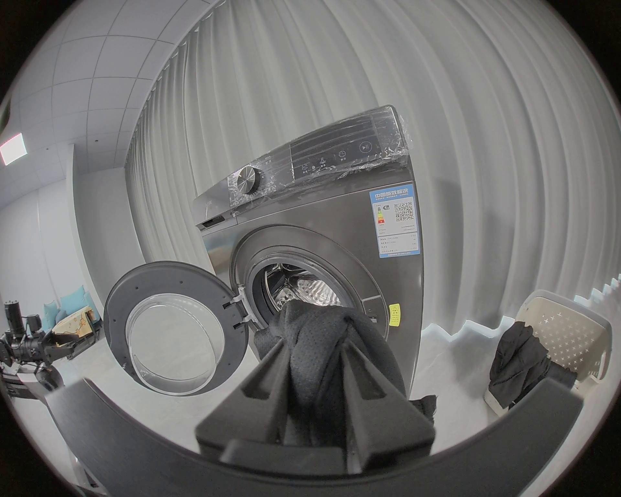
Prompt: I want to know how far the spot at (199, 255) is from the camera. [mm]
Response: 1298 mm

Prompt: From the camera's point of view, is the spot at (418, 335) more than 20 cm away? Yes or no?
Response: Yes

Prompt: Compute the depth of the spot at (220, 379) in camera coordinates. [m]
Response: 0.430 m

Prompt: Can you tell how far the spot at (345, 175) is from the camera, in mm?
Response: 247 mm

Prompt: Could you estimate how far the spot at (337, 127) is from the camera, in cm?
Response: 23.4 cm

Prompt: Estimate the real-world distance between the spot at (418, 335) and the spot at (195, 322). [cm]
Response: 53.3 cm

